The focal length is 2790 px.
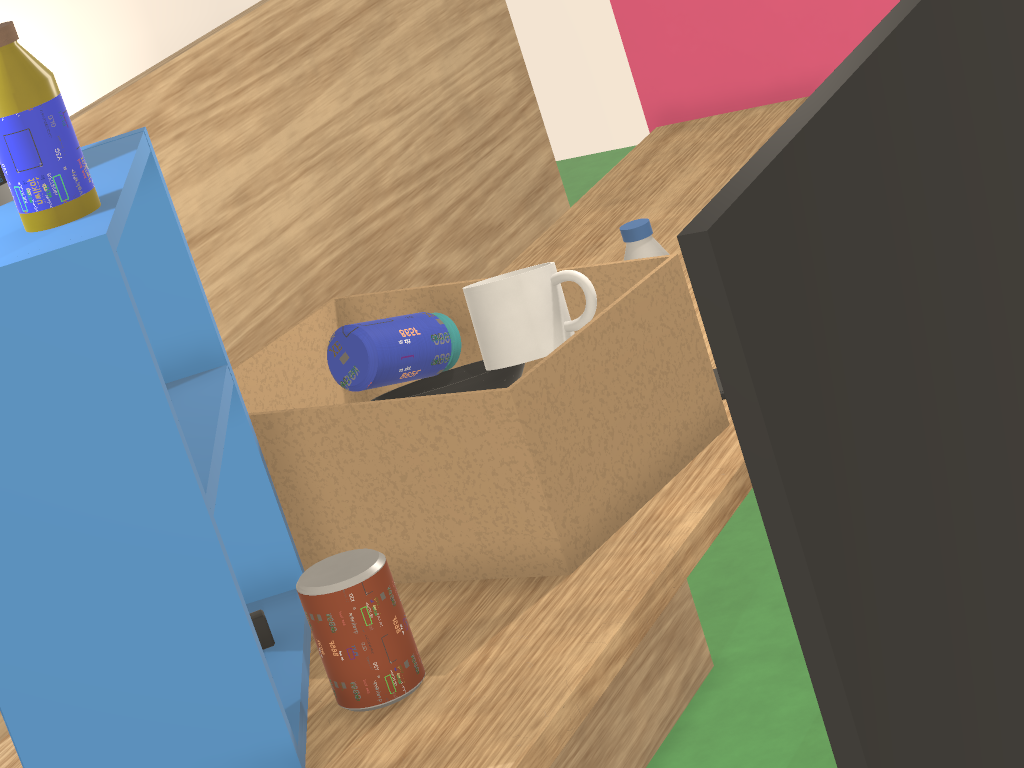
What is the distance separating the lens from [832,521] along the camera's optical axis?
69.36 inches

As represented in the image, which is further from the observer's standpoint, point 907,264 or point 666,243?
point 666,243

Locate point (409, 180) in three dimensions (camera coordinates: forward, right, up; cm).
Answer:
(349.7, -12.8, 25.5)

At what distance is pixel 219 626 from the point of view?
2068 millimetres

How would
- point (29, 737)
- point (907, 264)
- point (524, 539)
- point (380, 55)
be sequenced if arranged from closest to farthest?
point (907, 264) → point (29, 737) → point (524, 539) → point (380, 55)

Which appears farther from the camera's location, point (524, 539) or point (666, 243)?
point (666, 243)

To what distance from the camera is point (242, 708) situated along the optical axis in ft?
6.850

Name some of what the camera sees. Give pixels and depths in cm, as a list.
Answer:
- mug (525,313): 247.4 cm

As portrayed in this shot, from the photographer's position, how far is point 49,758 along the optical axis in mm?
2091

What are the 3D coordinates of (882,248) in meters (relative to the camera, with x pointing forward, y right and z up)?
(1.916, 0.254, 0.093)

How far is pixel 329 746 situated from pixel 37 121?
52.6 centimetres

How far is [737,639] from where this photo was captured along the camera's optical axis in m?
4.168

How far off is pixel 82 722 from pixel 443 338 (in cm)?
65.9

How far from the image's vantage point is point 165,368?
7.832 ft

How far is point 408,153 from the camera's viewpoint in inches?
137.98

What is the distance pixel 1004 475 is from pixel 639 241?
2.239 feet

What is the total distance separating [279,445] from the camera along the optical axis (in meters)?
2.439

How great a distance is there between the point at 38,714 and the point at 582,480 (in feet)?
1.714
